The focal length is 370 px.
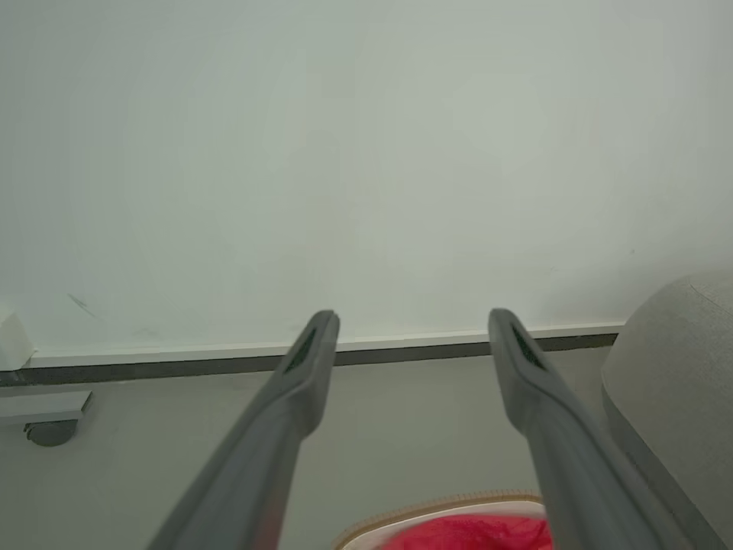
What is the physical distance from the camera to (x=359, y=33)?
49.2 cm

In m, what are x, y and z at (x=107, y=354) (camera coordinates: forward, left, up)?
(0.680, 0.454, -0.140)

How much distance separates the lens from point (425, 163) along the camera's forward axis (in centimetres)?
58.3

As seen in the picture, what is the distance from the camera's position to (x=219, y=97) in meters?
0.513

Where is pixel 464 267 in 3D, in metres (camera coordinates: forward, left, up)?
(0.684, -0.185, 0.013)

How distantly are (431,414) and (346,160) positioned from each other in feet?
1.522

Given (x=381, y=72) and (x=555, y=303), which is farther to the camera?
(x=555, y=303)

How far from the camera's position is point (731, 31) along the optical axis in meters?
0.516

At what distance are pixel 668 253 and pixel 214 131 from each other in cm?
88.0

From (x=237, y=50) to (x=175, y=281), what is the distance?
361 mm

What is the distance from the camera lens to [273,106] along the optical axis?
0.525 m

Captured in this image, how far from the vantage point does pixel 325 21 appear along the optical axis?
48.2cm

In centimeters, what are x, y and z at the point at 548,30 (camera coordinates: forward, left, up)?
(50.4, -25.6, 34.7)

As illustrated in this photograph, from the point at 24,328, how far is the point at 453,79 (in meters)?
0.789

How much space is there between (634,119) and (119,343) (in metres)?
0.959

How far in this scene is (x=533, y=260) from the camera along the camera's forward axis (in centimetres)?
69.2

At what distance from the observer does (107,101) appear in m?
0.503

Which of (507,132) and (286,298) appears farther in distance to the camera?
(286,298)

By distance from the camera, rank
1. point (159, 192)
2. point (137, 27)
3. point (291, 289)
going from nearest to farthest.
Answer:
point (137, 27), point (159, 192), point (291, 289)

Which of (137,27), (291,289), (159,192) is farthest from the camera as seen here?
(291,289)

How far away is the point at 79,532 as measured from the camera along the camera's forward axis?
0.486 meters

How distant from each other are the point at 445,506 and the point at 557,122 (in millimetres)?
571

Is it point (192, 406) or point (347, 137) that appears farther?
point (192, 406)
